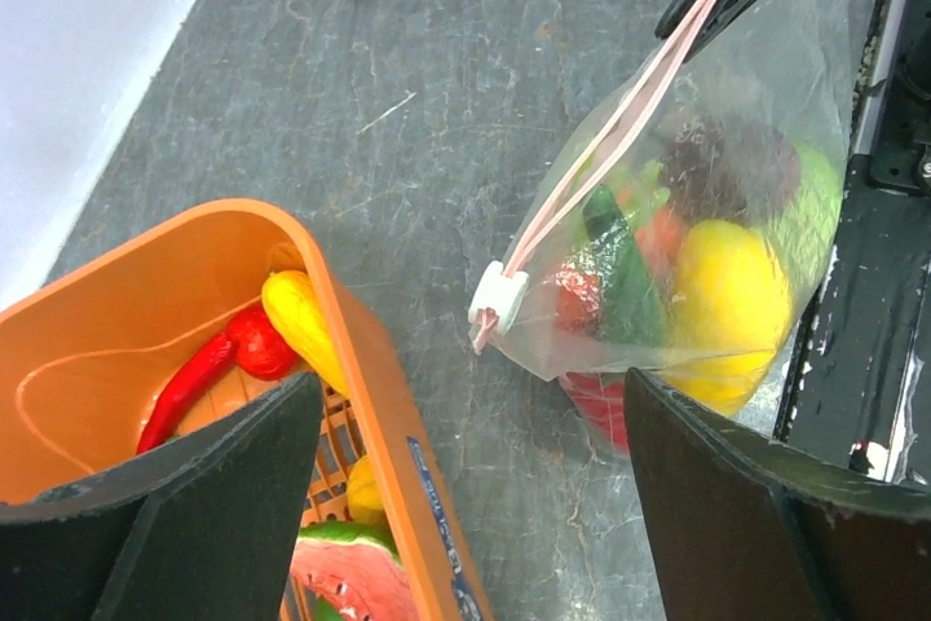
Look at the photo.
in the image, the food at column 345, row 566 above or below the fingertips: below
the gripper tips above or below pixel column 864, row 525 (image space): above
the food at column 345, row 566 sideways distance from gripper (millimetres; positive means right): -72
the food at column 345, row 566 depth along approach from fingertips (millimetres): 8
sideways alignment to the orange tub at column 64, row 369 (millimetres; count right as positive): -298
